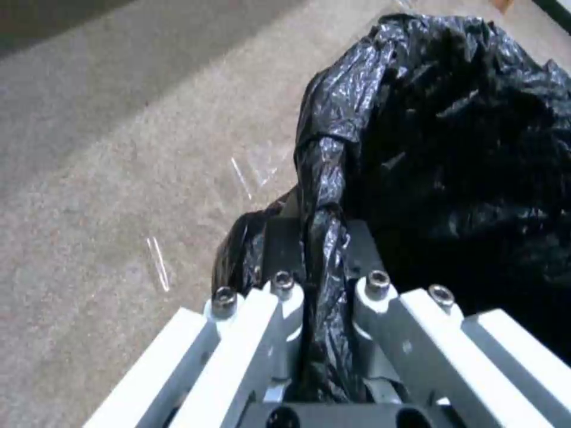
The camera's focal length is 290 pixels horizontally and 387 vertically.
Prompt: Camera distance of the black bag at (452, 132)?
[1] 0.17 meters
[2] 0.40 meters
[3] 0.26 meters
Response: 1

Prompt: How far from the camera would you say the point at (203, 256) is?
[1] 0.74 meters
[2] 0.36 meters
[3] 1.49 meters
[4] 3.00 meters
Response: 2

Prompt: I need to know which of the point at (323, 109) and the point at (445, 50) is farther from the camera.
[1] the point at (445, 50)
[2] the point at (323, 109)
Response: 1

